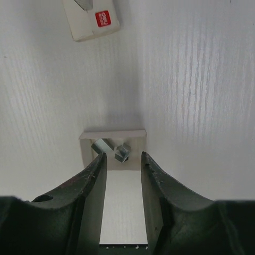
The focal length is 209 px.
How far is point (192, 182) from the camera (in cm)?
18.7
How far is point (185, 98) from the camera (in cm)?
15.9
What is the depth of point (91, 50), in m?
0.150
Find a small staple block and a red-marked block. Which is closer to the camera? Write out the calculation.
Small staple block: at (103, 146), depth ≈ 17.1 cm
Red-marked block: at (92, 20), depth ≈ 12.8 cm
Comparison: 12.8 < 17.1
Closer: red-marked block
